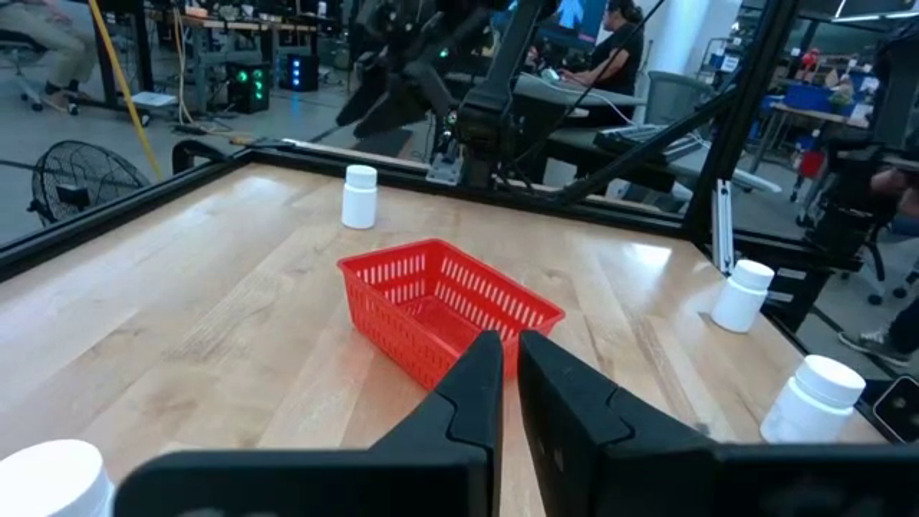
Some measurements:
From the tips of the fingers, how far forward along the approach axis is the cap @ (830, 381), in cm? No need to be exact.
17

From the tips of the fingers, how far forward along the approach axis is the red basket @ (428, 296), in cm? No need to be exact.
31

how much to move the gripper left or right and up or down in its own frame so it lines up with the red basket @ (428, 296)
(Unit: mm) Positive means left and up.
(+45, -127)

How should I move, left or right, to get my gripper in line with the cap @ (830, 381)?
right

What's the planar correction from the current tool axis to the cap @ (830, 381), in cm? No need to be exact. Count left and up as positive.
(-23, -12)

